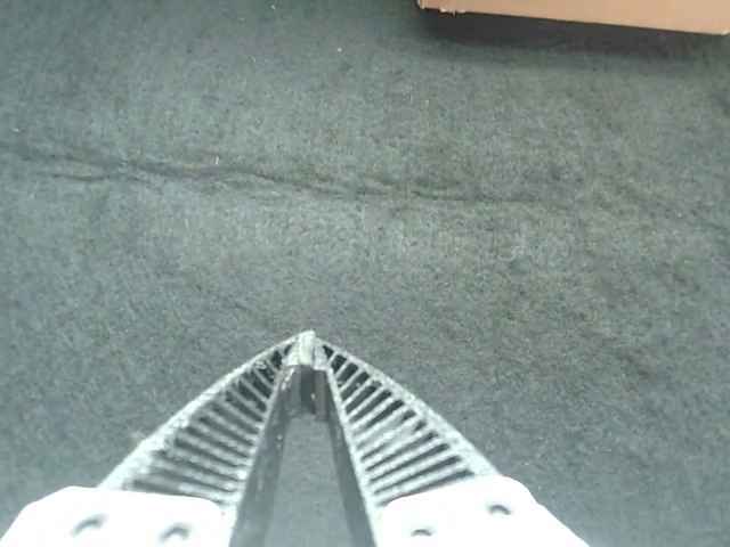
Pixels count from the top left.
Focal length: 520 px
**Work out how far the spot at (485, 316) is from the camera's viewpoint. Answer in m.**
0.176 m

**The spot at (497, 354) — depth in m?**
0.172 m

**Distance of the spot at (298, 46) from the lens in m?**
0.215 m

**Depth estimate for the spot at (605, 294), please. Answer in m.**
0.183 m

